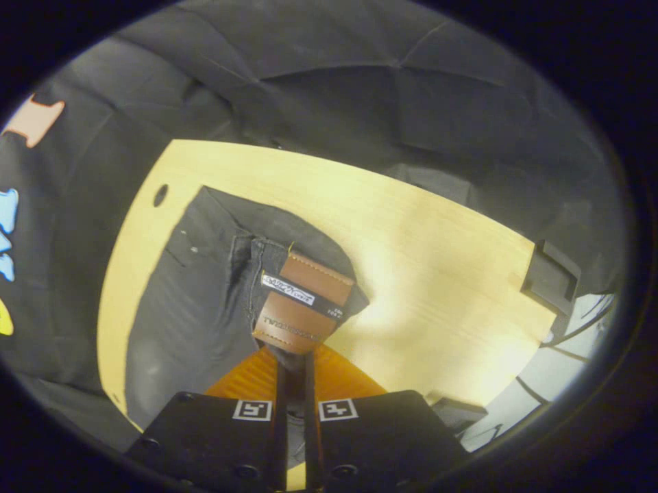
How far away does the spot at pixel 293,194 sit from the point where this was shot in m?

0.232 m

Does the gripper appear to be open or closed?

Nearly closed, with a narrow gap

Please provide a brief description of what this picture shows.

A wide-angle view from a gripper shows dark fabric with a brown patch label lying on a light wooden board, with black cloth and colourful shapes in the surroundings.

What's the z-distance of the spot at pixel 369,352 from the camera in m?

0.171 m

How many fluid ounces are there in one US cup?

Eight fluid ounces

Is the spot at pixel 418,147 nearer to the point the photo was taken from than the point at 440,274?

No

